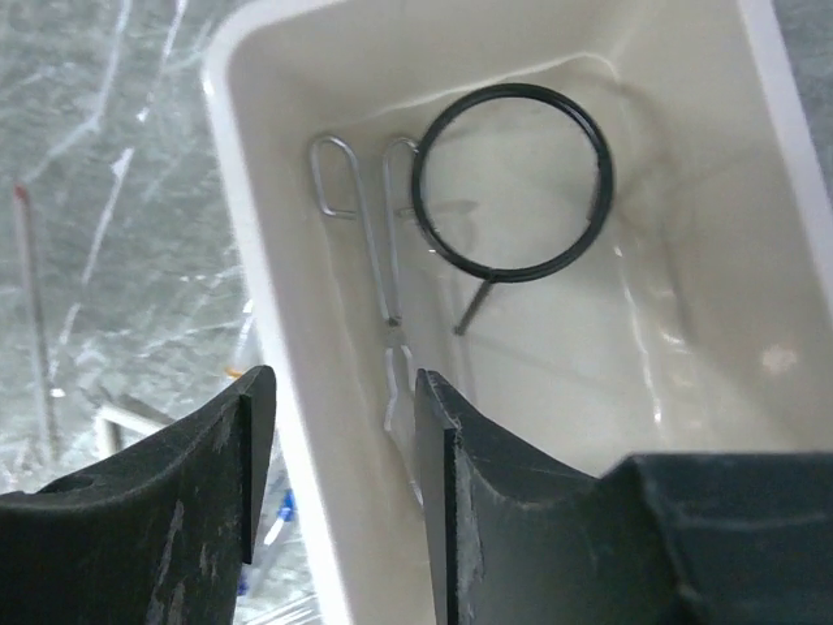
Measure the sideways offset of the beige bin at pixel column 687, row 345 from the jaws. right: 183 millimetres
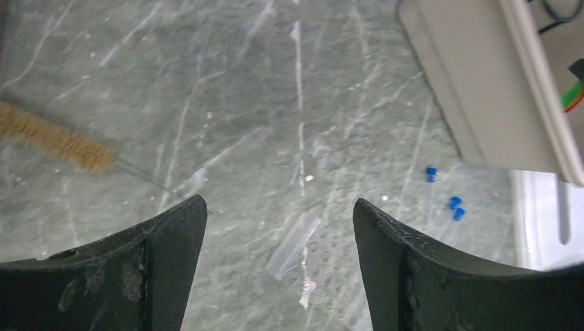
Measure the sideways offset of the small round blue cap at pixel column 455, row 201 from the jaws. right: 241 millimetres
